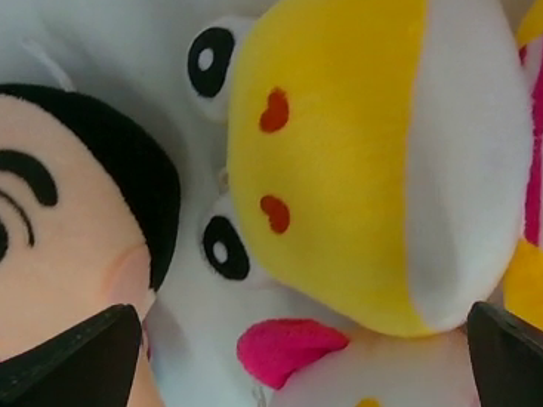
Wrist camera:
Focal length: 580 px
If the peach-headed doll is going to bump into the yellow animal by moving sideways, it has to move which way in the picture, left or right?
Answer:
right
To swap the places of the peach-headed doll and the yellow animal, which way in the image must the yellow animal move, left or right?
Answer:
left
